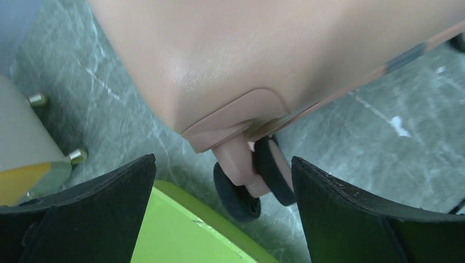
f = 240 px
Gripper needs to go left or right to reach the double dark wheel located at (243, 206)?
Should be right.
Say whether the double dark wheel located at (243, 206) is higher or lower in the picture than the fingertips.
The double dark wheel located at (243, 206) is lower in the picture.
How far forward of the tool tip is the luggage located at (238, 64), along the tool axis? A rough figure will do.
Around 0.03 m forward.
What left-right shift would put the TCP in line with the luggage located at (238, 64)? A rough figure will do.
Just about 0.01 m right.
